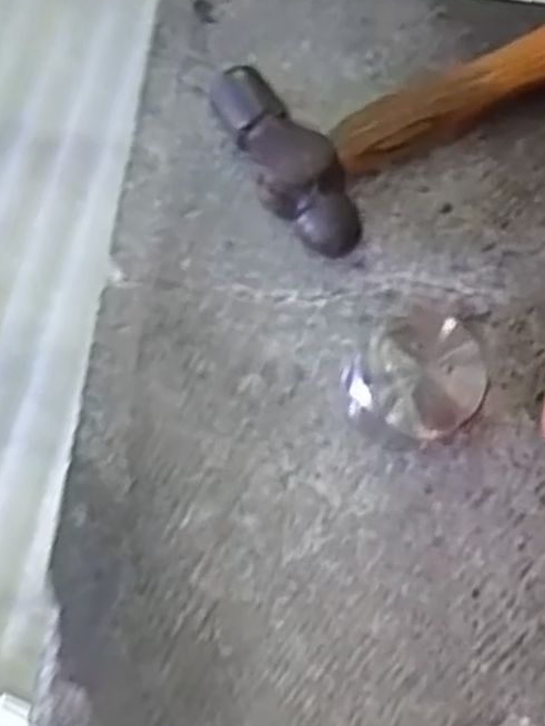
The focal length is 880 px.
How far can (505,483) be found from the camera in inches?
9.47

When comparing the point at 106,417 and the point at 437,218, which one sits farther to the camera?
the point at 437,218

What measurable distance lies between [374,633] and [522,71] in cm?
17.3

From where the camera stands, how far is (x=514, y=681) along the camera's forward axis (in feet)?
0.738

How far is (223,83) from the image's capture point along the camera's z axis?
0.850ft

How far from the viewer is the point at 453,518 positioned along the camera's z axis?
0.237m

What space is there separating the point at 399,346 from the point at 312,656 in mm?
81

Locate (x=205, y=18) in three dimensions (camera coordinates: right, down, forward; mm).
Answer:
(-22, -114, 285)

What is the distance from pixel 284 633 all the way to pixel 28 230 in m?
0.174

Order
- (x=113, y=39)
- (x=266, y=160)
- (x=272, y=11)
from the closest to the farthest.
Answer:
(x=266, y=160), (x=272, y=11), (x=113, y=39)

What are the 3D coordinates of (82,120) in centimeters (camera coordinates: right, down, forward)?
(-7.4, -9.4, 33.4)

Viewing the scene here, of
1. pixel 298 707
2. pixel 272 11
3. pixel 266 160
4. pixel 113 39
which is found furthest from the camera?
pixel 113 39

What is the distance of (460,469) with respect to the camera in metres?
0.241

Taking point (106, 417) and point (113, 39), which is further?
point (113, 39)

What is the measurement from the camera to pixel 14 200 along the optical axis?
319 millimetres

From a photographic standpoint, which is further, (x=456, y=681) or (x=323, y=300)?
(x=323, y=300)

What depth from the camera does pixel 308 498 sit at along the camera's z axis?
0.773ft

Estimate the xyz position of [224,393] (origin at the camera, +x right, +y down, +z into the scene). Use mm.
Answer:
(-13, 8, 244)

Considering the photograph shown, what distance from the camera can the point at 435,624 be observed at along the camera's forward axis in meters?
0.228

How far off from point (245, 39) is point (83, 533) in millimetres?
165

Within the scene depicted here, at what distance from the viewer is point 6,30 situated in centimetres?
34.8

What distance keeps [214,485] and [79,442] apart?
0.126 feet

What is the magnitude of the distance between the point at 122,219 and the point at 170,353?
0.047m
